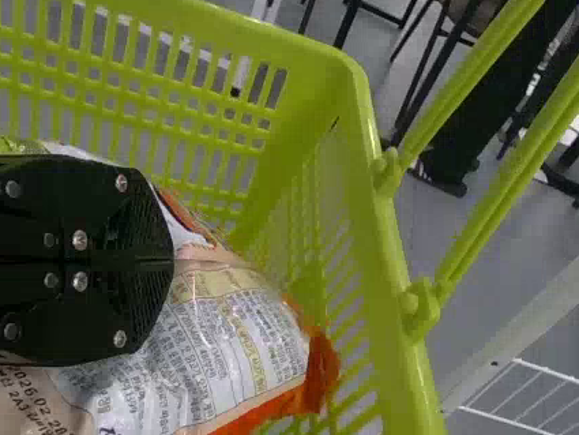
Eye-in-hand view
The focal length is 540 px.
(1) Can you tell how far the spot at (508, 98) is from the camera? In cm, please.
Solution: About 163.0 centimeters
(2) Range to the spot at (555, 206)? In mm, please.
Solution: About 2057 millimeters
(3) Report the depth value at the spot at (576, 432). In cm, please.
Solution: About 131.3 centimeters
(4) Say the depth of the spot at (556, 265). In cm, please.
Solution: About 178.8 centimeters
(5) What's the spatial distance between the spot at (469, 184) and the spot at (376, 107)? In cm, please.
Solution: About 44.7 centimeters
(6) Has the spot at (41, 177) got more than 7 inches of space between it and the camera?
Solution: No
